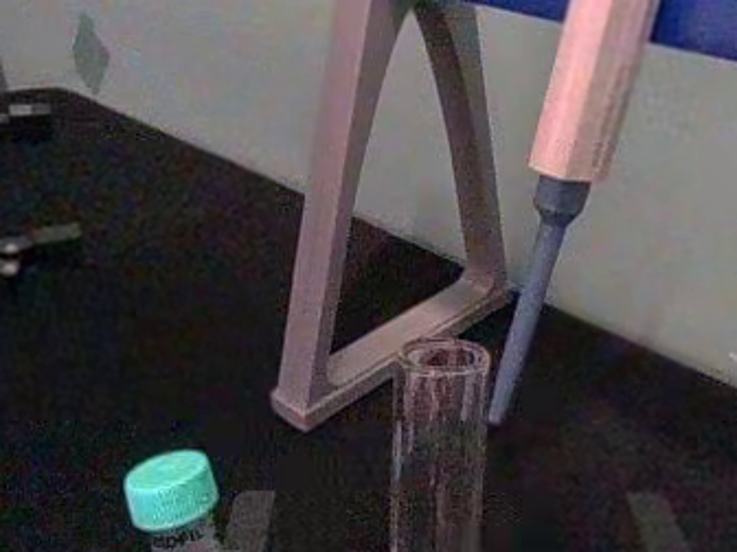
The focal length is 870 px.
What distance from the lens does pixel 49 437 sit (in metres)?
0.419

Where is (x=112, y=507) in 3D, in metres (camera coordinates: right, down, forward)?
(-0.109, 0.099, 0.380)

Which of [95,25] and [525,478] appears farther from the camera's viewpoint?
[95,25]

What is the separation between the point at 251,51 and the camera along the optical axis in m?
0.636

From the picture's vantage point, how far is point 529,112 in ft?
1.557

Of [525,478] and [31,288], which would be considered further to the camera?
[31,288]

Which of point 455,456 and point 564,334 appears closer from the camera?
point 455,456

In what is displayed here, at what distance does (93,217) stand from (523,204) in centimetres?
30.7

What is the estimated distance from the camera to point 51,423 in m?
0.427

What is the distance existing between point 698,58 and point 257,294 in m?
0.280

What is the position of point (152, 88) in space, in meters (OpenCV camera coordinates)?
(-0.186, -0.163, 0.752)

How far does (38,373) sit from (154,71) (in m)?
0.357

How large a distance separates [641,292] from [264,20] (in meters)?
0.326

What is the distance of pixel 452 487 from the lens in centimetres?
14.2

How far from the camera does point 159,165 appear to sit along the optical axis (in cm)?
69.2

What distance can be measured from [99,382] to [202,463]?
0.826 ft

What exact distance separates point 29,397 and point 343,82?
231mm

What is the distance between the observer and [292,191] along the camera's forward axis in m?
0.650

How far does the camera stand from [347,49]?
358 mm

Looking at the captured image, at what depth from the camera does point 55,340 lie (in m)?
0.487

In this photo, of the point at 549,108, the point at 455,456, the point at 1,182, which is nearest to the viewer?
the point at 455,456

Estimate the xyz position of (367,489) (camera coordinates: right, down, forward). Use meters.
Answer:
(0.000, 0.094, 0.386)

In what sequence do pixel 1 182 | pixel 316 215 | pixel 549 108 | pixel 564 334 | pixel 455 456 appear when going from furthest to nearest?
pixel 1 182 → pixel 564 334 → pixel 316 215 → pixel 549 108 → pixel 455 456
